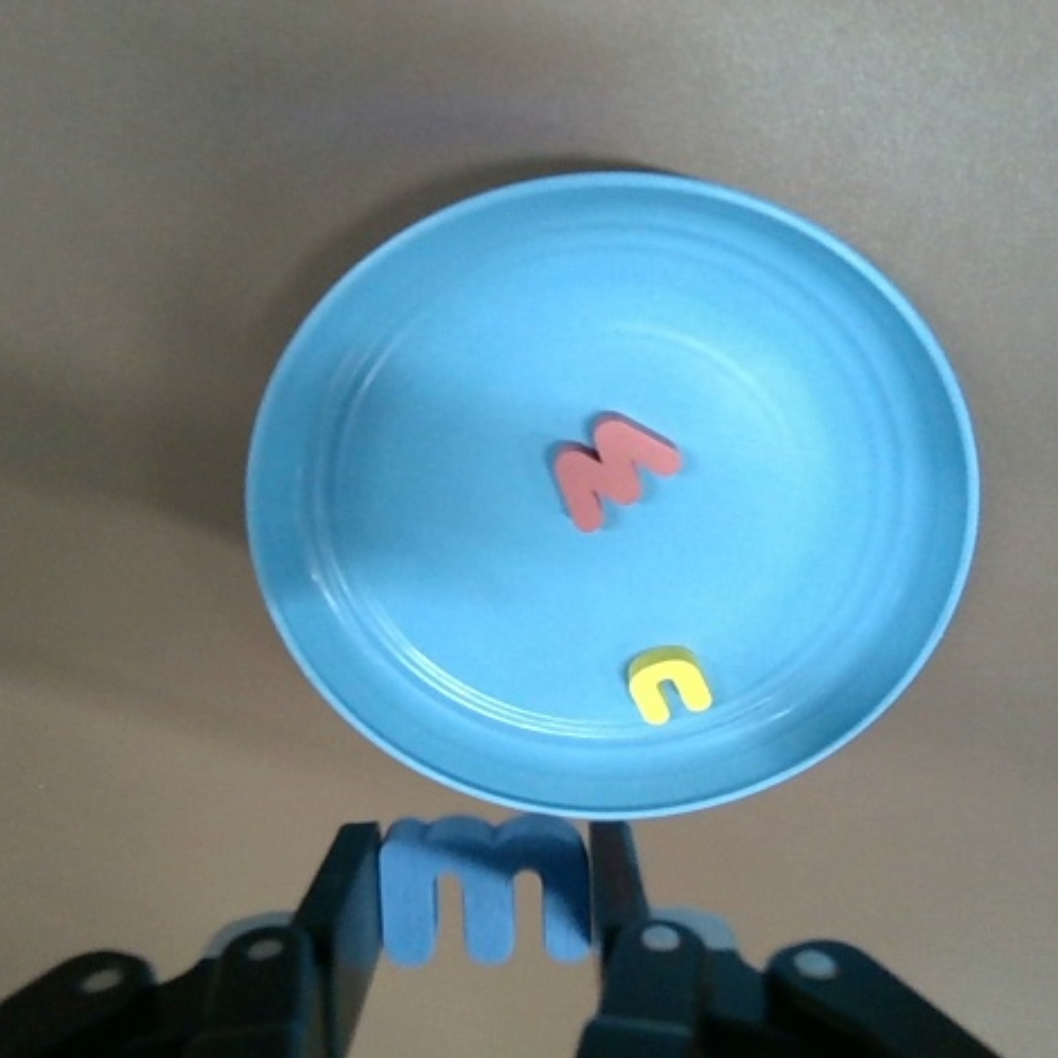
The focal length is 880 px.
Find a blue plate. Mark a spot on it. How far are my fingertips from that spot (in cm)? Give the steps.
Where the fingertips would meet: at (484, 862), depth ≈ 16.4 cm
Blue plate: at (470, 626), depth ≈ 27.6 cm
Forward = object depth - fingertip depth = 27.6 - 16.4 = 11.2 cm
Right of the fingertips ≈ -1.2 cm
Down from the fingertips ≈ -3.4 cm
Distance = sqrt(forward^2 + right^2 + down^2) = sqrt(11.2^2 + (-1.2)^2 + (-3.4)^2) = 11.8 cm
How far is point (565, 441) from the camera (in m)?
0.245
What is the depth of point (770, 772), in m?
0.276
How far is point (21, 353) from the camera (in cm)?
25.0
